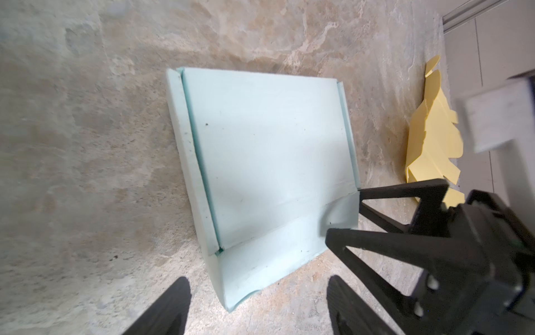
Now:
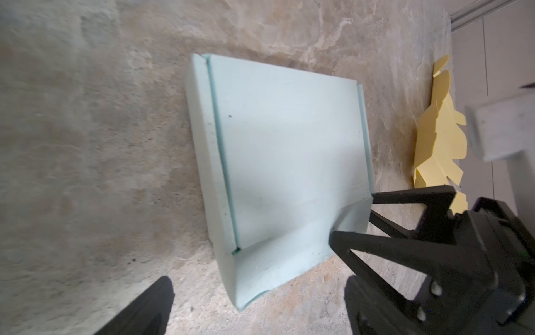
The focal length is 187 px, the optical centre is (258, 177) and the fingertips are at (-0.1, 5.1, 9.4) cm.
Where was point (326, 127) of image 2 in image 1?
[307, 127]
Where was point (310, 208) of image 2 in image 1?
[294, 206]
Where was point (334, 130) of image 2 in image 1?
[315, 129]
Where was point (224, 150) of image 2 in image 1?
[202, 156]
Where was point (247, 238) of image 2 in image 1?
[229, 239]
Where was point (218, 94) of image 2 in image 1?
[194, 105]
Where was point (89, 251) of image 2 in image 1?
[72, 247]
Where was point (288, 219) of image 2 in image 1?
[272, 217]
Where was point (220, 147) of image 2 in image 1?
[198, 154]
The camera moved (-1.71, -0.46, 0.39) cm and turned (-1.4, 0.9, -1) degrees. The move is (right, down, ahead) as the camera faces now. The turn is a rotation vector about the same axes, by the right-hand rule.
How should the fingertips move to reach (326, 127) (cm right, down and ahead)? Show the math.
In image 1: (307, 127)
Lens distortion: small
With the camera's turn undone = (307, 127) rotated by (1.4, -0.9, 1) degrees = (305, 123)
Parallax in x = 305 - 326 = -21 px
Pixels from centre = 305 - 258 = 47 px
Depth = (focal length × move right - pixels from centre × move ahead) / parallax = (187 × (-1.71) - 47 × 0.39) / (-21) = (-319.77 - 18.33) / (-21) = -338.1 / (-21) = 16.1 cm
Right of the camera ≈ 5.9 cm
Down from the camera ≈ -4.0 cm
From the fingertips = (right, down, depth) - fingertips = (5.9, -4.0, 16.1) - (-0.1, 5.1, 9.4) = (6.0, -9.1, 6.7) cm
Between the fingers? no
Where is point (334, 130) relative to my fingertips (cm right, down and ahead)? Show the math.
In image 1: (315, 129)
Lens distortion: small
With the camera's turn undone = (315, 129) rotated by (1.4, -0.9, 1) degrees = (313, 125)
Parallax in x = 313 - 334 = -21 px
Pixels from centre = 313 - 258 = 55 px
Depth = (focal length × move right - pixels from centre × move ahead) / parallax = (187 × (-1.71) - 55 × 0.39) / (-21) = (-319.77 - 21.45) / (-21) = -341.22 / (-21) = 16.2 cm
Right of the camera ≈ 6.6 cm
Down from the camera ≈ -3.8 cm
From the fingertips = (right, down, depth) - fingertips = (6.6, -3.8, 16.2) - (-0.1, 5.1, 9.4) = (6.7, -8.9, 6.8) cm
Between the fingers? no
